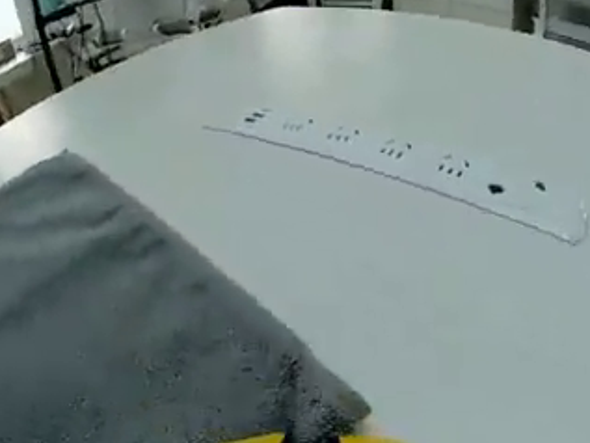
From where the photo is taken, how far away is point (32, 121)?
48.0 centimetres

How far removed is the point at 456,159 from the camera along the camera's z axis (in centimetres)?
24.7

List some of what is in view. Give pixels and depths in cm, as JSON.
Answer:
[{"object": "white power strip", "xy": [417, 164], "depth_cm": 24.4}]

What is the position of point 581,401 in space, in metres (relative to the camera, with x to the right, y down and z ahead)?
(0.111, 0.066, 0.110)

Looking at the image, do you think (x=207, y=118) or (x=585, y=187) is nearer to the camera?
(x=585, y=187)

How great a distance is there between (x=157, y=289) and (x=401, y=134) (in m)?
0.200

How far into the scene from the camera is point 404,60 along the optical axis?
43.4 cm

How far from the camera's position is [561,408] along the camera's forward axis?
0.110 meters

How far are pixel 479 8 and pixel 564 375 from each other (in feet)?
8.135

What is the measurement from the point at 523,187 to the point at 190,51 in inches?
22.25

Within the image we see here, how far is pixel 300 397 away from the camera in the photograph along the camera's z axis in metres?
0.118

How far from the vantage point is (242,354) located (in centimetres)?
13.5

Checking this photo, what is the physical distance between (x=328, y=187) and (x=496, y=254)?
0.104m

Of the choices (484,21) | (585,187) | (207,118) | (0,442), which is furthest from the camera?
(484,21)

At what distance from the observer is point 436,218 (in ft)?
0.659

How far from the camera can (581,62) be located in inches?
17.98

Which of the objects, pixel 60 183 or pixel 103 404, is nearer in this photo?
pixel 103 404

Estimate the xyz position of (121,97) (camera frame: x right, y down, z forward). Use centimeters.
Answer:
(-22.2, -16.4, 45.9)
